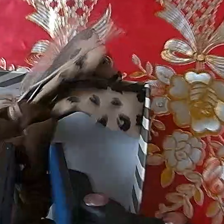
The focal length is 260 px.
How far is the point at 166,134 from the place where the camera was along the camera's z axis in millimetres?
165

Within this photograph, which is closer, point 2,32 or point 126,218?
point 126,218

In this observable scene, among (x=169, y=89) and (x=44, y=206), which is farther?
(x=169, y=89)

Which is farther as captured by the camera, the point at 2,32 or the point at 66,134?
the point at 2,32

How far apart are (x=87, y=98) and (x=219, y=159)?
0.097m

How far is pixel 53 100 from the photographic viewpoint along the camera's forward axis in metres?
0.127

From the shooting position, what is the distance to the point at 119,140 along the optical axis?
16.1cm

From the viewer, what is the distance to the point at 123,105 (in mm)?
139

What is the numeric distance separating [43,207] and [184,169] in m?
0.089

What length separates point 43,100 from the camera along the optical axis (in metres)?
0.124

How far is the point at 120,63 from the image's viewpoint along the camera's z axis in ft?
0.617

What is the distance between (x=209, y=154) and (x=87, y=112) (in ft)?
0.286

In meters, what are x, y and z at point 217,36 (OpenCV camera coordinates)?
(0.090, -0.056, 0.191)

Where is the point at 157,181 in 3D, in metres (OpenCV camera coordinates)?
(0.030, 0.042, 0.154)

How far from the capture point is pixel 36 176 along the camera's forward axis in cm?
11.1

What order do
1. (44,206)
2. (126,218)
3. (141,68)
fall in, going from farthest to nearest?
1. (141,68)
2. (44,206)
3. (126,218)

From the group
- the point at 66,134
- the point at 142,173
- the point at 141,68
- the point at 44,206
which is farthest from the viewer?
the point at 141,68

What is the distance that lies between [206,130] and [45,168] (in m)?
0.109

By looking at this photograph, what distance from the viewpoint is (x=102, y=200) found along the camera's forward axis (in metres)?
0.082

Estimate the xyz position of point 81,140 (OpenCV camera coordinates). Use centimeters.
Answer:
(-1.9, 1.8, 16.2)

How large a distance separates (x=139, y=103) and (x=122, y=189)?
0.167 feet

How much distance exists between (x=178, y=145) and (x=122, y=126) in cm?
4.6

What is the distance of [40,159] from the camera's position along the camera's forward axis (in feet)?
0.373
